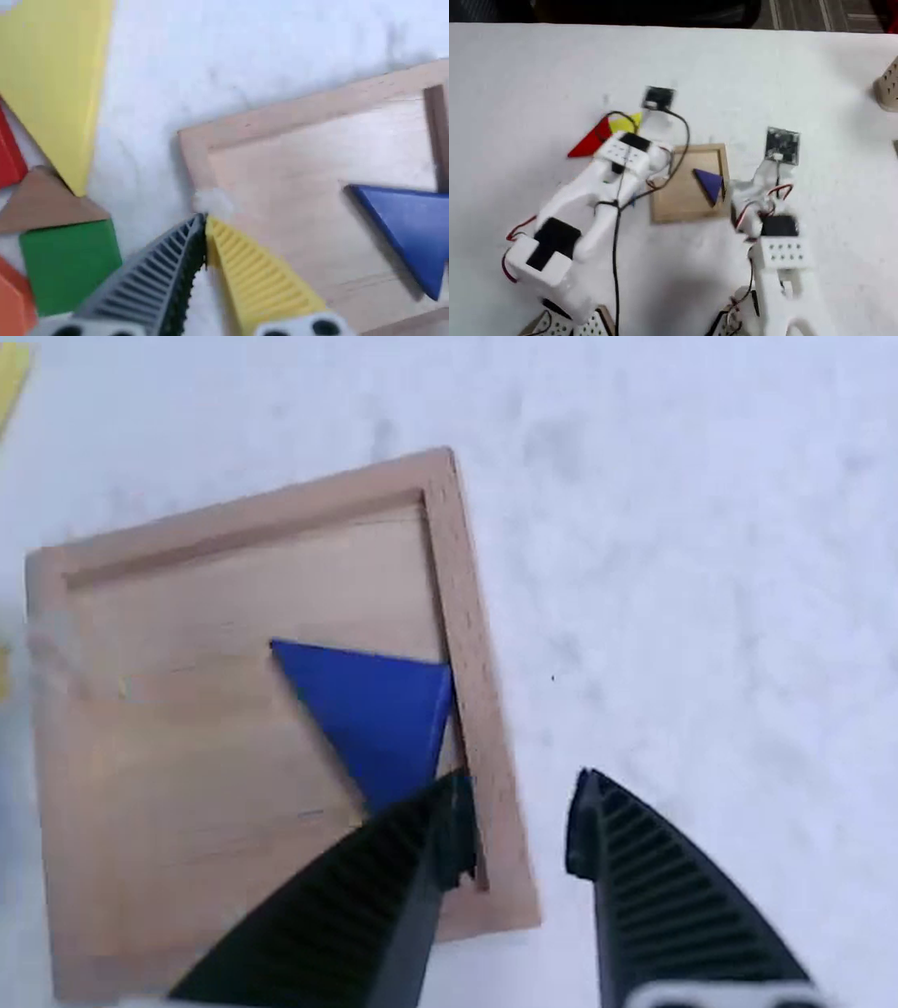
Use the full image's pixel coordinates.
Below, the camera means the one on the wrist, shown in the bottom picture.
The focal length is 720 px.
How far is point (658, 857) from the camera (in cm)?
11.0
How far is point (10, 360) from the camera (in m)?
0.22
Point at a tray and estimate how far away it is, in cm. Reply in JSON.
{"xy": [468, 637], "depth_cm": 17.6}
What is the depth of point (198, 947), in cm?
17.8
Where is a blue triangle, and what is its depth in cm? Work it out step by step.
Location: (367, 710)
Edge pixels: (321, 730), (433, 661)
Size in the image = √((433 - 321)² + (730 - 661)²) = 132 px
True size ≈ 3.3 cm
Depth = focal length × true size / size in the image = 720 × 3.3 / 132 = 18.0 cm
